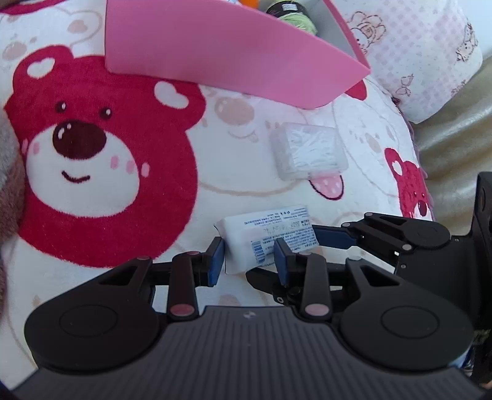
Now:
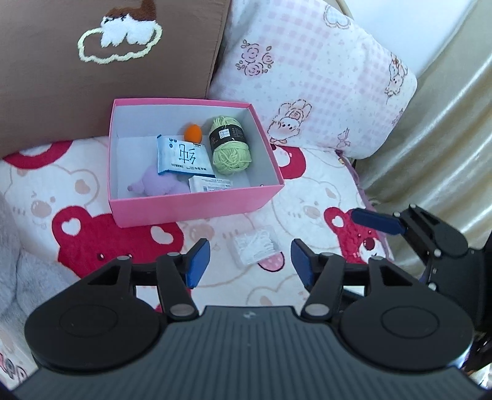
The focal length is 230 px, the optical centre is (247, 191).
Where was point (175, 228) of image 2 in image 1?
[195, 91]
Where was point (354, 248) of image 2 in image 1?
[410, 206]
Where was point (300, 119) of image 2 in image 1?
[370, 39]
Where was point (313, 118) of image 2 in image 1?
[383, 44]
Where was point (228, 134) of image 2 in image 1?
[295, 8]
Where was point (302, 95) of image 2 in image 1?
[380, 12]
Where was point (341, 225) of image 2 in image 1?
[400, 173]
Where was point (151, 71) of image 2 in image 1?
out of view
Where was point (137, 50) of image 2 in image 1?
out of view
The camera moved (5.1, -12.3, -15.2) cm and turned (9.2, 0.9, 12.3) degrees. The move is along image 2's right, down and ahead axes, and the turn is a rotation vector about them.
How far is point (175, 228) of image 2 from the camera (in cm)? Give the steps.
Match in image 1: (195, 91)
Lens distortion: too large to triangulate
Depth by eye ≈ 39.6 cm
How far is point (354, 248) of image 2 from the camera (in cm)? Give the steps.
Match in image 1: (410, 206)
Lens distortion: too large to triangulate
Depth by eye ≈ 52.0 cm
